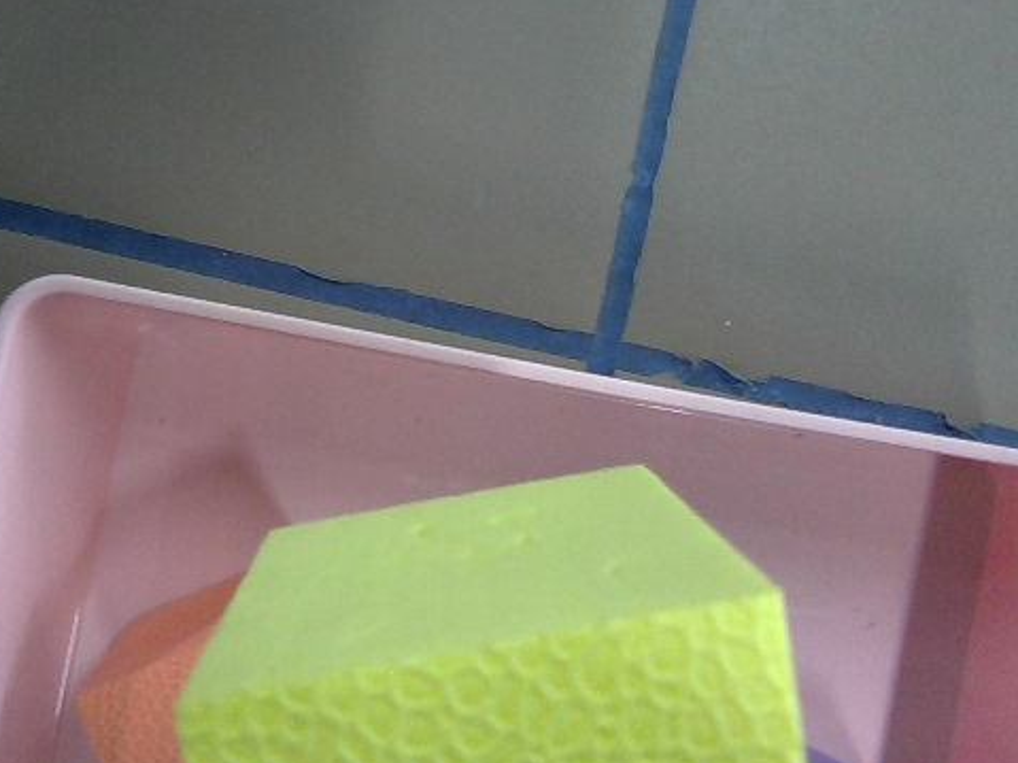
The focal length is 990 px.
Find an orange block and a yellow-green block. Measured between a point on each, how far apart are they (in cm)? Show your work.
Orange block: at (126, 706), depth ~ 26.9 cm
Yellow-green block: at (545, 634), depth ~ 11.1 cm
Offset across the image ~ 12.4 cm
Depth offset = 26.9 - 11.1 = 15.8 cm
Distance = sqrt(offset across the image**2 + depth offset**2) = sqrt(12.4**2 + 15.8**2) = 20.1 cm
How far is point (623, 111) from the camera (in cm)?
34.7
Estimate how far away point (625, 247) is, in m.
0.347
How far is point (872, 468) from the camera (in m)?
0.351
